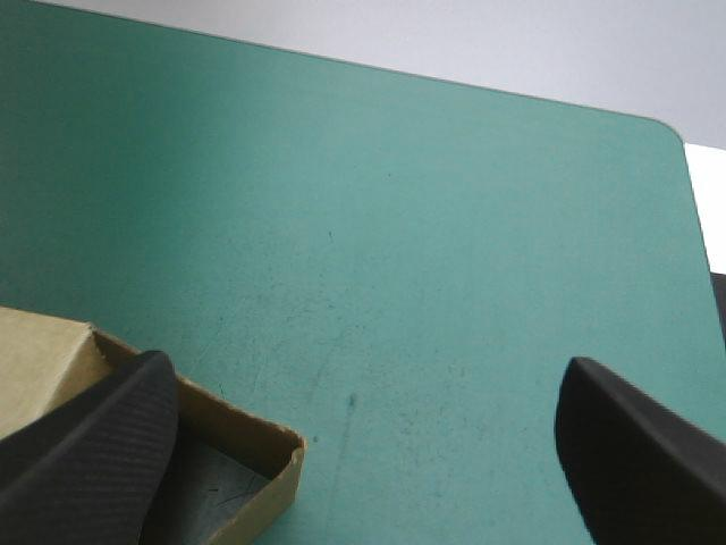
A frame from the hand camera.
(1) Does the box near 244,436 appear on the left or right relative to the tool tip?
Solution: Left
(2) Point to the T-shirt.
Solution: No T-shirt in view, so I can't say.
